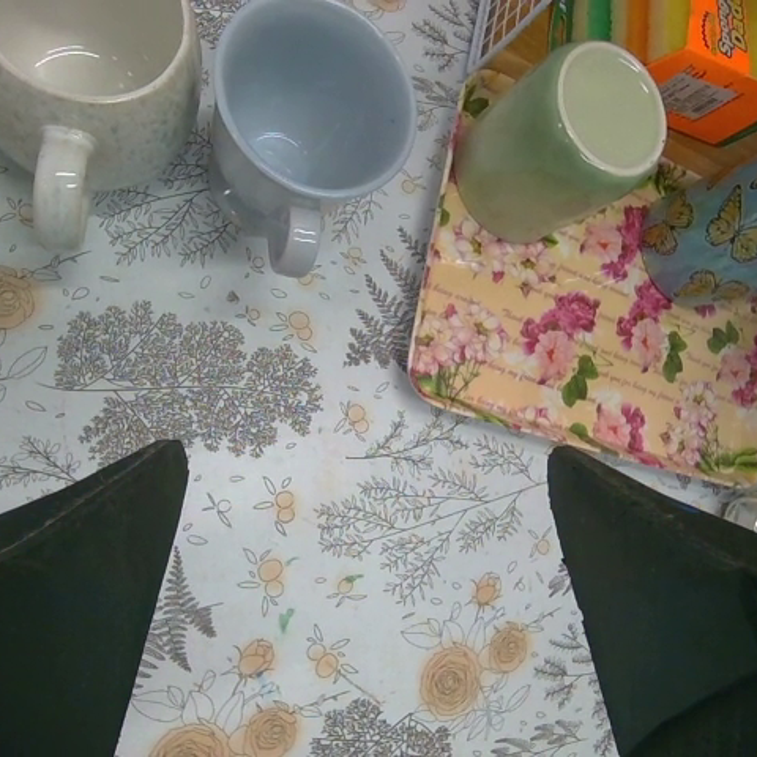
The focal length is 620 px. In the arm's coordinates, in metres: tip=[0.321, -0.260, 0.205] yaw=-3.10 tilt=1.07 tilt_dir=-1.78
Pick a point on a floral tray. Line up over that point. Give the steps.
Floral tray: pixel (549, 338)
Going straight down, the gripper lands at: (217, 463)
Error right in the picture ≈ 0.203 m
Error up in the picture ≈ 0.082 m
Picture right, in the arm's axes = (cos(yaw), sin(yaw)) = (cos(-3.10), sin(-3.10)) = (-0.999, -0.042)
Picture up, in the arm's axes = (-sin(yaw), cos(yaw)) = (0.042, -0.999)
Move = error right × picture right + error up × picture up = 0.203 × (-0.999, -0.042) + 0.082 × (0.042, -0.999) = (-0.199, -0.090) m
Target = tip + move = (0.321, -0.260) + (-0.199, -0.090) = (0.122, -0.350) m
Distance to move = √((-0.199)² + (-0.090)²) = 0.218 m
Lined up already (within 0.02 m)? 0.218 ≥ 0.02, so no
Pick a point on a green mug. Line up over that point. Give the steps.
Green mug: pixel (574, 137)
Going straight down, the gripper lands at: (217, 463)
Error right in the picture ≈ 0.145 m
Error up in the picture ≈ 0.158 m
Picture right, in the arm's axes = (cos(yaw), sin(yaw)) = (cos(-3.10), sin(-3.10)) = (-0.999, -0.042)
Picture up, in the arm's axes = (-sin(yaw), cos(yaw)) = (0.042, -0.999)
Move = error right × picture right + error up × picture up = 0.145 × (-0.999, -0.042) + 0.158 × (0.042, -0.999) = (-0.138, -0.164) m
Target = tip + move = (0.321, -0.260) + (-0.138, -0.164) = (0.183, -0.424) m
Distance to move = √((-0.138)² + (-0.164)²) = 0.214 m
Lined up already (within 0.02 m)? 0.214 ≥ 0.02, so no
